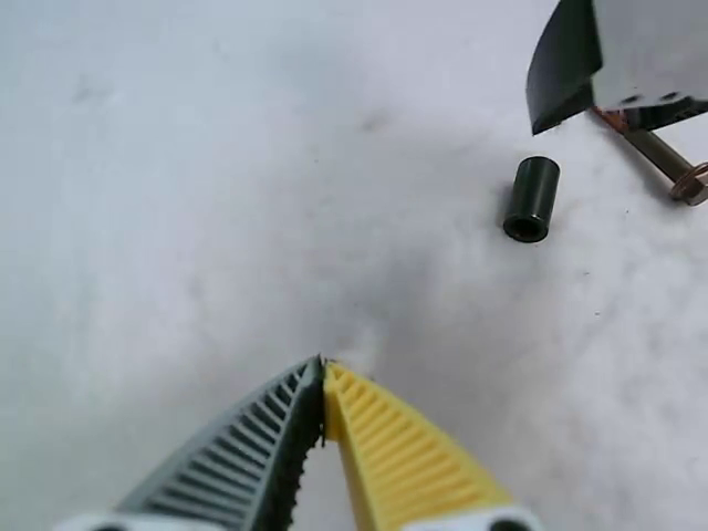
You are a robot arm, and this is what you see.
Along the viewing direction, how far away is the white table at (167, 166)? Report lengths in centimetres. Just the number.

23.6

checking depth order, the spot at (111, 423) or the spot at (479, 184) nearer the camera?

spot at (111, 423)

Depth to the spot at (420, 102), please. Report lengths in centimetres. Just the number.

25.5

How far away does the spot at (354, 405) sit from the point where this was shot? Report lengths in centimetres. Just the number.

11.1

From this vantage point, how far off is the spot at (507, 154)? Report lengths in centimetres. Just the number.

23.7

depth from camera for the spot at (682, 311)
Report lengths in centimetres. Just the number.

19.5

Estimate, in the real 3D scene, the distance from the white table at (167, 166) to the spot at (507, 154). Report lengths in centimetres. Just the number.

16.0

